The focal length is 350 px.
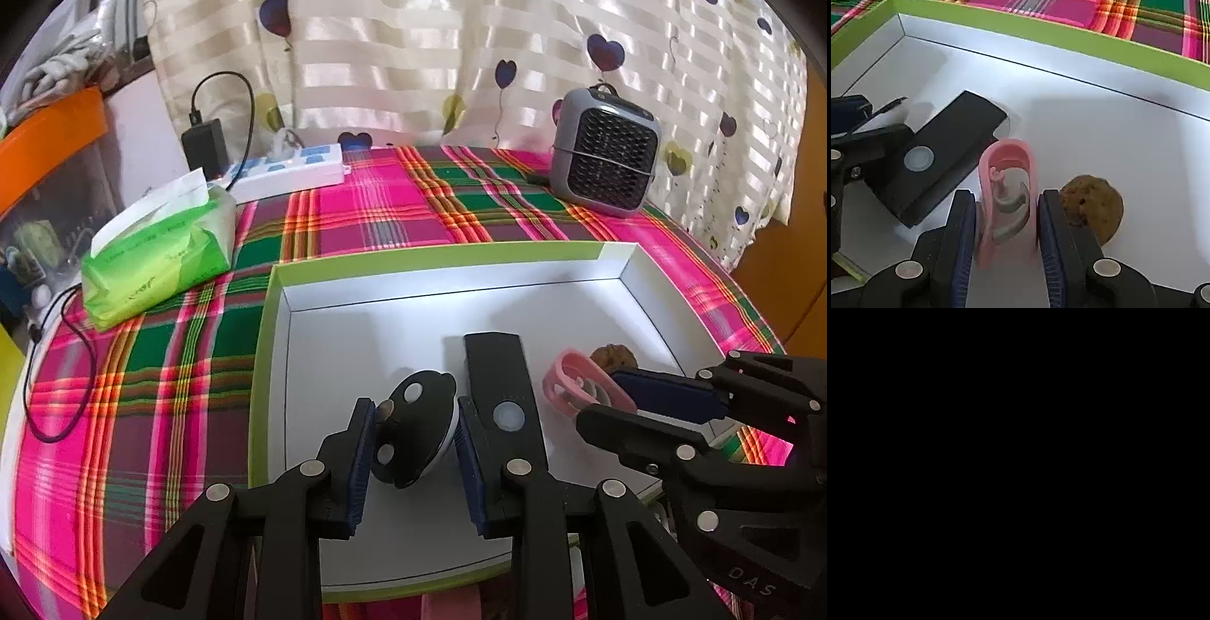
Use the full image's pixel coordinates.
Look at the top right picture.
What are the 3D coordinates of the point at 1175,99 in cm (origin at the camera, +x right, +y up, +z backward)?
(8.1, 2.7, -17.2)

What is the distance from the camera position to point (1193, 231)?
0.139m

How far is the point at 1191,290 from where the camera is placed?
124 mm

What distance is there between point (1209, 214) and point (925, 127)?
13.5cm

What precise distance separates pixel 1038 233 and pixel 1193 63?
0.107 meters

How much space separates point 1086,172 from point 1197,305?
98 millimetres

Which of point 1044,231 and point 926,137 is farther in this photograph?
point 926,137

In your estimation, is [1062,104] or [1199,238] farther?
[1062,104]

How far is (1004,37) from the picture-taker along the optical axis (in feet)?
0.638

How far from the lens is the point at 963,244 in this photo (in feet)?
0.314

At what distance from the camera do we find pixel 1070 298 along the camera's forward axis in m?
0.076

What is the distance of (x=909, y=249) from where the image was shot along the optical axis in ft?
0.469

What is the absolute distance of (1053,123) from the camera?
17.9cm

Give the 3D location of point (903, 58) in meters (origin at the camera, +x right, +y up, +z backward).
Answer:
(-0.077, 0.062, -0.219)

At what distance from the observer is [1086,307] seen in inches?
2.92

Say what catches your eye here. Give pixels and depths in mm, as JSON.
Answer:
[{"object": "flat black remote", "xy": [942, 163], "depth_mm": 142}, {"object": "chocolate chip cookie", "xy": [1093, 200], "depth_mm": 128}, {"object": "pink clip", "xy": [1008, 198], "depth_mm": 129}]

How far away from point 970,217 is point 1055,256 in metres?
0.031

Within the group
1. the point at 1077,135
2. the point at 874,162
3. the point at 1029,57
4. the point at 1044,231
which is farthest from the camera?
the point at 1029,57
